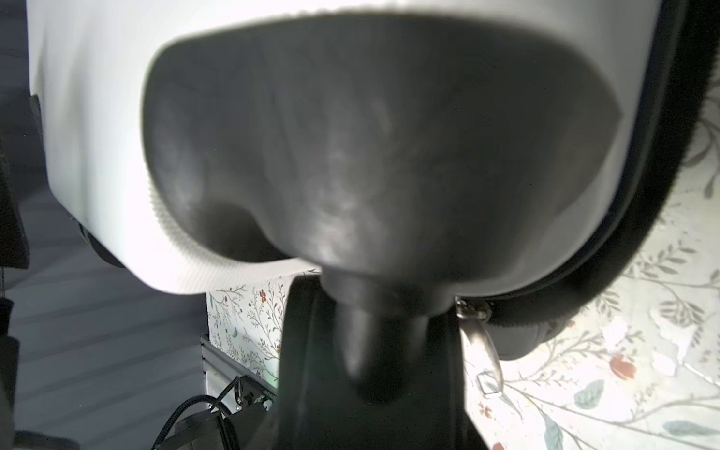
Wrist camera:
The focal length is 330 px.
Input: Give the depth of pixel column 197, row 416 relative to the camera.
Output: 0.420 meters.
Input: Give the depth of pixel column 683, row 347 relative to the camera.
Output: 0.161 meters.
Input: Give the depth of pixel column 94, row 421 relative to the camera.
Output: 0.593 meters.
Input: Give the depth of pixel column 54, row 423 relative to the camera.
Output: 0.558 meters.
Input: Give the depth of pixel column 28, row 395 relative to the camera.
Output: 0.539 meters.
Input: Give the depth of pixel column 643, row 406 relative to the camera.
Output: 0.174 meters.
